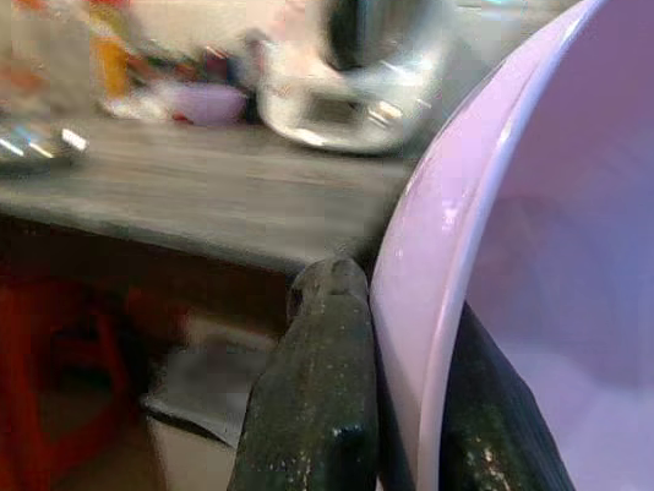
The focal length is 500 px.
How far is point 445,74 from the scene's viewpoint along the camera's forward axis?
0.788 meters

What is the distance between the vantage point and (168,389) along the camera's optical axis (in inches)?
36.96

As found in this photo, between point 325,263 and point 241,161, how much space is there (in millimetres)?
675

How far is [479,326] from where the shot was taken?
0.226ft

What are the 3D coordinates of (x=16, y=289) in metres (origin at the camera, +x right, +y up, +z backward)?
(-0.537, -0.076, -0.859)

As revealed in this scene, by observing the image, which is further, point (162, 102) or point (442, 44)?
point (162, 102)

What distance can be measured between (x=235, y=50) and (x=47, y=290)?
0.637 meters

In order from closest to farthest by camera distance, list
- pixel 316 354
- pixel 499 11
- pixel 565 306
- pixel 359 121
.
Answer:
pixel 316 354 → pixel 565 306 → pixel 359 121 → pixel 499 11

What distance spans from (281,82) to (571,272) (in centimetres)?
78.3

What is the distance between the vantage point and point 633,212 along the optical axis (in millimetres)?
130

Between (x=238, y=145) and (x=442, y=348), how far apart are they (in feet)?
2.651

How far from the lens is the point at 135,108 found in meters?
1.029

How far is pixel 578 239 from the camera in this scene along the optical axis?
131 millimetres

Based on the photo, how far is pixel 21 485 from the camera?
0.923 metres

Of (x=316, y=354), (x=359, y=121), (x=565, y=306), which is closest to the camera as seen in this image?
(x=316, y=354)

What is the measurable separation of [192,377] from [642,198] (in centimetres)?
94.8

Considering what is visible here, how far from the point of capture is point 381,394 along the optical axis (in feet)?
0.227

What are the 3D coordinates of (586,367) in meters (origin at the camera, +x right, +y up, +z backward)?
(0.072, -0.034, -0.138)

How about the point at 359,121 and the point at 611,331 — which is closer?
the point at 611,331

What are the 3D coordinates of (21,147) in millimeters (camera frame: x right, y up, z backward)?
(-420, 135, -684)

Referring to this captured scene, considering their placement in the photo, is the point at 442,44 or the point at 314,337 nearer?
the point at 314,337

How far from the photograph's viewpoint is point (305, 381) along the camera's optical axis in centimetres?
6.1

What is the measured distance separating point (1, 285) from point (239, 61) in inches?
25.61
